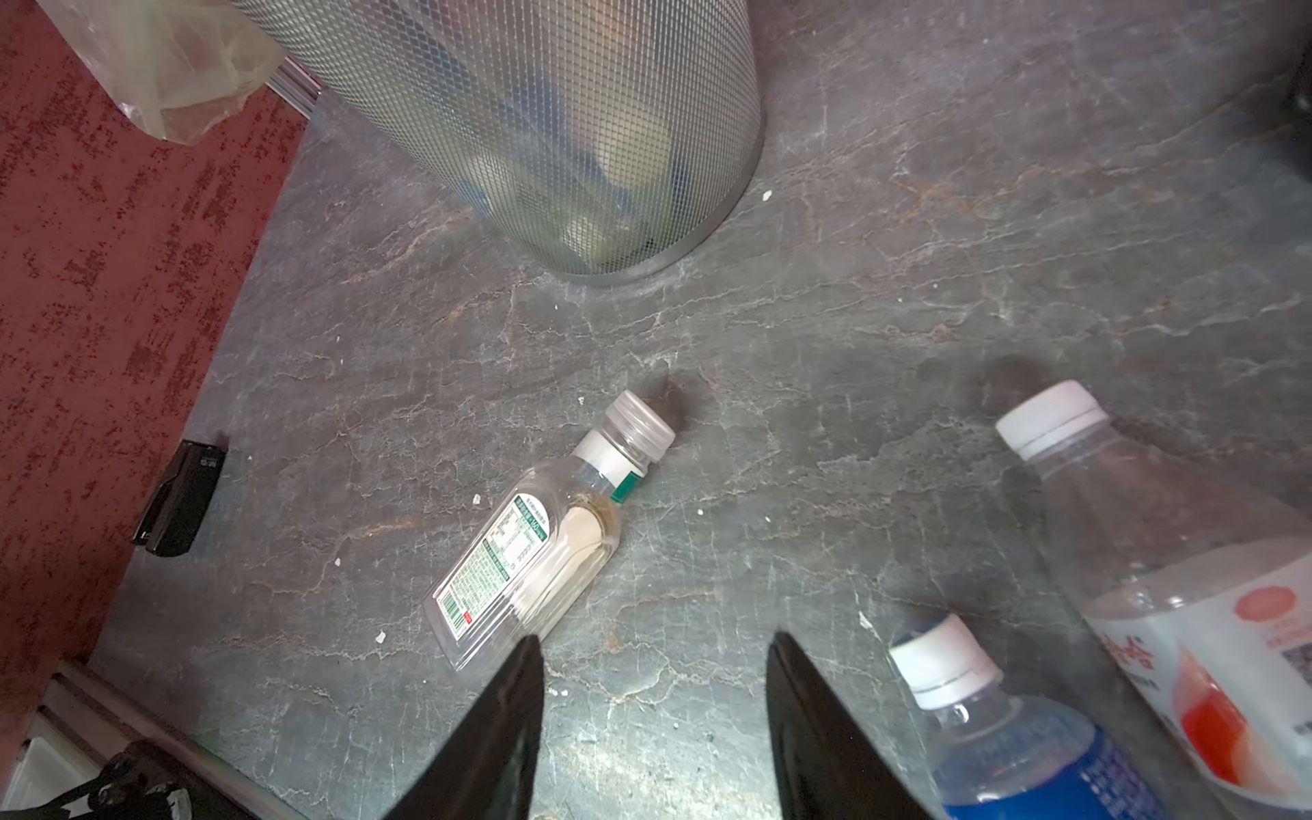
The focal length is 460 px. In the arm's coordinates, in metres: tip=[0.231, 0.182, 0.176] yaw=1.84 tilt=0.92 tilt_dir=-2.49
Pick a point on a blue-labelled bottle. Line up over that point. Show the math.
Blue-labelled bottle: at (1015, 739)
Spot straight below the gripper: (784, 615)
Error right in the image ≈ 0.080 m
Error up in the image ≈ -0.033 m
Image right, in the arm's axes = (cos(yaw), sin(yaw)) = (cos(1.84), sin(1.84)) = (-0.266, 0.964)
Image up, in the arm's axes = (-sin(yaw), cos(yaw)) = (-0.964, -0.266)
Move = error right · image right + error up · image up = 0.080 · (-0.266, 0.964) + (-0.033) · (-0.964, -0.266) = (0.011, 0.086) m
Goal = tip + move = (0.231, 0.182) + (0.011, 0.086) = (0.242, 0.268) m
Distance to move = √(0.011² + 0.086²) = 0.087 m
Lined up already (within 0.02 m)? 0.087 ≥ 0.02, so no
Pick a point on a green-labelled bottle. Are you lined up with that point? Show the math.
Green-labelled bottle: at (540, 554)
Spot straight below the gripper: (784, 615)
Error right in the image ≈ -0.108 m
Error up in the image ≈ 0.028 m
Image right, in the arm's axes = (cos(yaw), sin(yaw)) = (cos(1.84), sin(1.84)) = (-0.266, 0.964)
Image up, in the arm's axes = (-sin(yaw), cos(yaw)) = (-0.964, -0.266)
Move = error right · image right + error up · image up = -0.108 · (-0.266, 0.964) + 0.028 · (-0.964, -0.266) = (0.002, -0.112) m
Goal = tip + move = (0.231, 0.182) + (0.002, -0.112) = (0.233, 0.070) m
Distance to move = √(0.002² + (-0.112)²) = 0.112 m
Lined up (within 0.02 m)? 0.112 ≥ 0.02, so no
